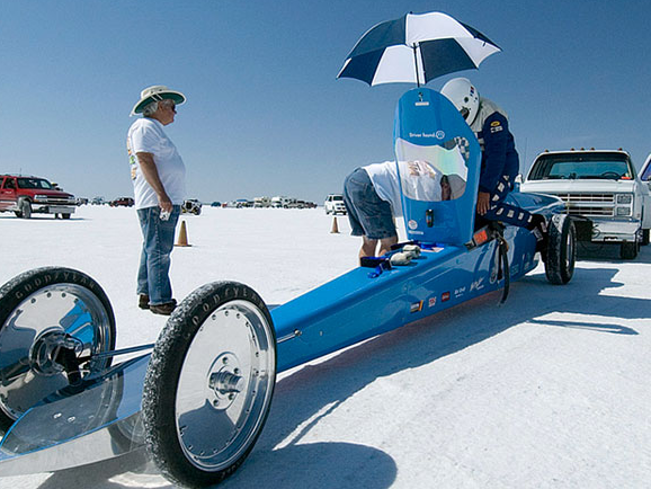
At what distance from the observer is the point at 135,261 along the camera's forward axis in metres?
7.93

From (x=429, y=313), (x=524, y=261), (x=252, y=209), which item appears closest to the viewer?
(x=429, y=313)

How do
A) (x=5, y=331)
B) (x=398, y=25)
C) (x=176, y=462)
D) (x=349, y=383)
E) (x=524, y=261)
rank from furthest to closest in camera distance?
(x=524, y=261) > (x=398, y=25) > (x=349, y=383) > (x=5, y=331) > (x=176, y=462)

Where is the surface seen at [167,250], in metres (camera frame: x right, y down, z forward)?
(-1.32, 0.05, 4.21)

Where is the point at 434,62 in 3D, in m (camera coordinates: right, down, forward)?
(1.33, -2.23, 5.93)

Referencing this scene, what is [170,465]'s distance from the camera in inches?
61.6

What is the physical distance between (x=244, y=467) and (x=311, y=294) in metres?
1.17

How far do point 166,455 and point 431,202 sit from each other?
3.06 m

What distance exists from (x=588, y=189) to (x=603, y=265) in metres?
1.32

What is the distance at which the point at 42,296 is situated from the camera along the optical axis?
7.32 feet

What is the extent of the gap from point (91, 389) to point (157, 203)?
7.45 ft

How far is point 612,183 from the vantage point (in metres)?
8.28

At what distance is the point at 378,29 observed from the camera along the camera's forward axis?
180 inches

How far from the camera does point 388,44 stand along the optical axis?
4459mm

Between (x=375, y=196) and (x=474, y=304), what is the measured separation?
1.45 meters

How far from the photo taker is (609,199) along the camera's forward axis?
7994 millimetres

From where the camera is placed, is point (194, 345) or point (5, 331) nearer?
point (194, 345)

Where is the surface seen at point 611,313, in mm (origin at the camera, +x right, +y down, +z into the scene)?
(2615, 634, 4369)

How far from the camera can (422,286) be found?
3428 mm

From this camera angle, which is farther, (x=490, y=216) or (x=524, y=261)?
(x=524, y=261)

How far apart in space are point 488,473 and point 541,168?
896 cm

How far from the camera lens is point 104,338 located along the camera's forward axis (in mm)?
2559

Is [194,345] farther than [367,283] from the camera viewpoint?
No
